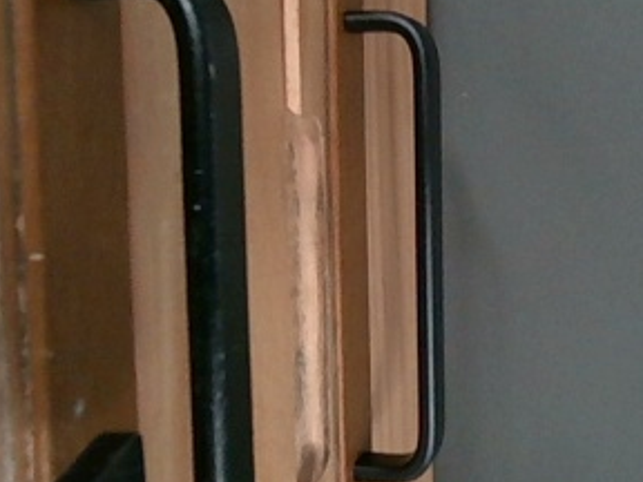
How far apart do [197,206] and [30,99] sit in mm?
34

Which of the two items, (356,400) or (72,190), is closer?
(72,190)

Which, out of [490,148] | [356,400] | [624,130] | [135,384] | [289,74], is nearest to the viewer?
[135,384]

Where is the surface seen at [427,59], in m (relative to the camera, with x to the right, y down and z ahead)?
(0.036, -0.062, 0.288)

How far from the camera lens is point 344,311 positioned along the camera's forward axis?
0.305 metres

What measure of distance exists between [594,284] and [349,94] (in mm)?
179

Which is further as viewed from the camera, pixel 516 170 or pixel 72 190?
pixel 516 170

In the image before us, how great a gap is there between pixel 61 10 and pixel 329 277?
0.501ft

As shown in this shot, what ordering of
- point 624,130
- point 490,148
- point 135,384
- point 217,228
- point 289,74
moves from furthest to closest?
point 490,148
point 624,130
point 289,74
point 135,384
point 217,228

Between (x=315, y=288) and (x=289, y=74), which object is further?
(x=315, y=288)

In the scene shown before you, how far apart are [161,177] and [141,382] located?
0.044 m

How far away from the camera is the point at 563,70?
1.298 feet

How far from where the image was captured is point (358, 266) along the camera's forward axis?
31.4 cm

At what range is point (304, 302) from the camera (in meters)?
0.284

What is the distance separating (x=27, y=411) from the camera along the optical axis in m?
0.165

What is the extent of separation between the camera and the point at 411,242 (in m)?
0.364

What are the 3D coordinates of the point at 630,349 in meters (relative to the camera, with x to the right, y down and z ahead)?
(0.149, 0.053, 0.406)

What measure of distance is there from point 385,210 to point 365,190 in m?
0.022

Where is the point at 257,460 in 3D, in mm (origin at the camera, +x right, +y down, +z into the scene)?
(-17, 62, 256)

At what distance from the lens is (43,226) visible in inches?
6.36

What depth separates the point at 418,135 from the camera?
0.294 metres

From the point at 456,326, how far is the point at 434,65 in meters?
0.183

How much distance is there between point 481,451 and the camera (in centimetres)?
44.5
